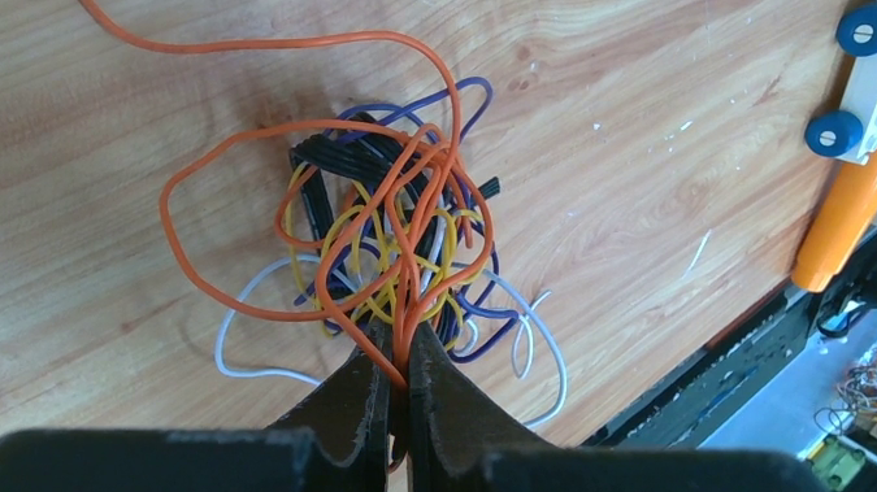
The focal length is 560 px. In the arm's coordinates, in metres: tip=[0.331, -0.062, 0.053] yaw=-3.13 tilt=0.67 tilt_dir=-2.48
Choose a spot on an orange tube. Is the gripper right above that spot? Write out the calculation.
Orange tube: at (859, 191)
Where the gripper would land: (326, 259)
Offset right in the picture ≈ 0.408 m
Offset up in the picture ≈ -0.055 m (measured parallel to the ground, though from here the point appears above the landing spot)
Picture right, in the arm's axes = (cos(yaw), sin(yaw)) = (cos(-3.13), sin(-3.13)) = (-1.000, -0.012)
Picture up, in the arm's axes = (-sin(yaw), cos(yaw)) = (0.012, -1.000)
Move = offset right × picture right + offset up × picture up = 0.408 × (-1.000, -0.012) + (-0.055) × (0.012, -1.000) = (-0.409, 0.050) m
Goal = tip + move = (0.331, -0.062) + (-0.409, 0.050) = (-0.078, -0.012) m
Length of the move = √((-0.409)² + 0.050²) = 0.412 m
Lined up (within 0.02 m)? 0.412 ≥ 0.02, so no
